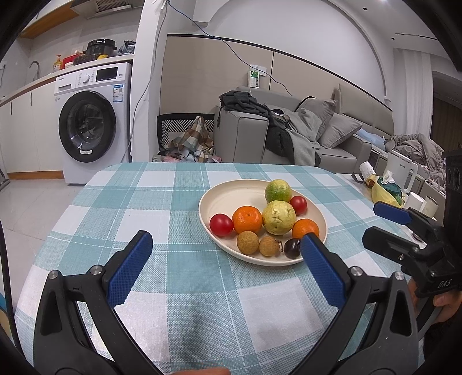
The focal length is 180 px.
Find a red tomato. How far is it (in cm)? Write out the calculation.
Position in the image: (222, 226)
Opposite edges: (212, 216), (229, 233)
Size in pixels = sqrt((229 - 212)**2 + (233 - 216)**2) = 24 px
Real size ~ 3.1 cm
Distance from the camera = focal length * real size / size in pixels = 180 * 3.1 / 24 = 23.2 cm
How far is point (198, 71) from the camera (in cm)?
135.6
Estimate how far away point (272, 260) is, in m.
0.200
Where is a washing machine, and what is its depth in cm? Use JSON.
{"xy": [92, 98], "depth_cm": 76.6}
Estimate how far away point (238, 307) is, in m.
0.144
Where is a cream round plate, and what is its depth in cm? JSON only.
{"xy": [230, 196], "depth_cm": 31.7}
